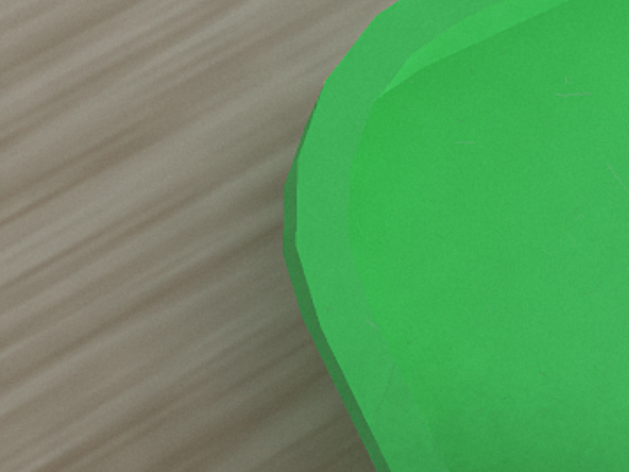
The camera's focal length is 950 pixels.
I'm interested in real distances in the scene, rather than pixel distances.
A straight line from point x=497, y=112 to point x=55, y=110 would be 0.081m long.
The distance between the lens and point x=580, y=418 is 0.176m.
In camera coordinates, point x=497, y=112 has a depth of 0.177m.
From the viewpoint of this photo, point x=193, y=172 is 0.175m away.
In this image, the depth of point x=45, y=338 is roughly 0.171m.
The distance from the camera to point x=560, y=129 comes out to 0.178m.
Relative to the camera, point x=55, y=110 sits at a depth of 0.173m.
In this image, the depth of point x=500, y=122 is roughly 0.177m.
